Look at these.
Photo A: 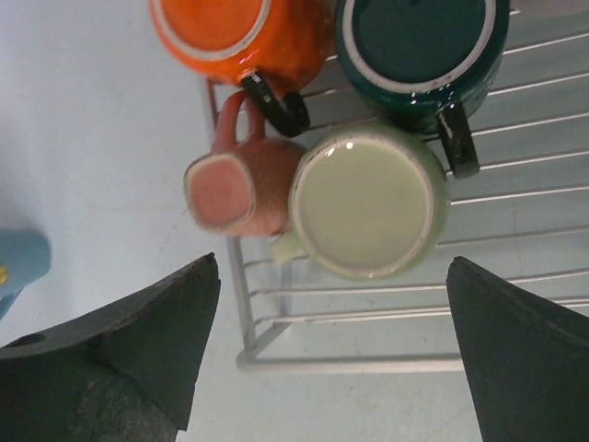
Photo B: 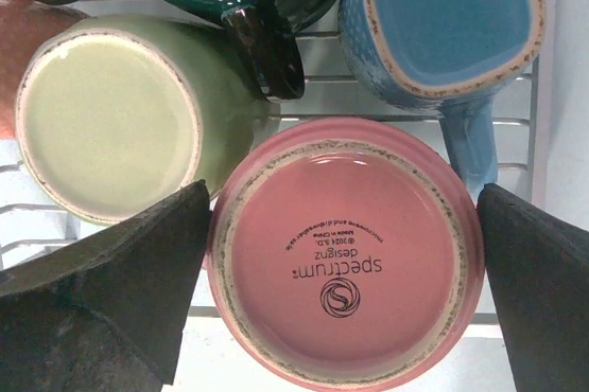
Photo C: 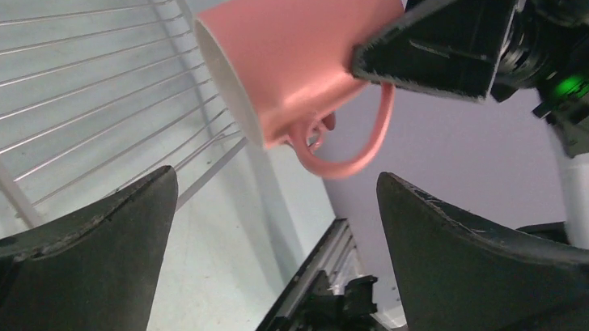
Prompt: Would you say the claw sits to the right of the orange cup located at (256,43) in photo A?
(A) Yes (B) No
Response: (A) Yes

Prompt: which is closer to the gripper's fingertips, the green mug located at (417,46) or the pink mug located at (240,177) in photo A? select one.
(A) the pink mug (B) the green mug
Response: (A) the pink mug

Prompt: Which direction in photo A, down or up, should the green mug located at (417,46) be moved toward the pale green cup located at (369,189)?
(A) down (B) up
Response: (A) down

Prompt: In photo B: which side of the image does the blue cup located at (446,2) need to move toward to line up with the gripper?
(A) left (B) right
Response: (A) left

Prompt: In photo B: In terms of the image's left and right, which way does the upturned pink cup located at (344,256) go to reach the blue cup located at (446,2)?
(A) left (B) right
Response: (B) right

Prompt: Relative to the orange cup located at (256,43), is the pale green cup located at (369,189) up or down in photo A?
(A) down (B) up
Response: (A) down

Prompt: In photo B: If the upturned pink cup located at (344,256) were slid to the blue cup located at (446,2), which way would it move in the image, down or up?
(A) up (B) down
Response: (A) up

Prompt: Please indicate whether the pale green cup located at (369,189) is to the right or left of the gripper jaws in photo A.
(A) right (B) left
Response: (A) right

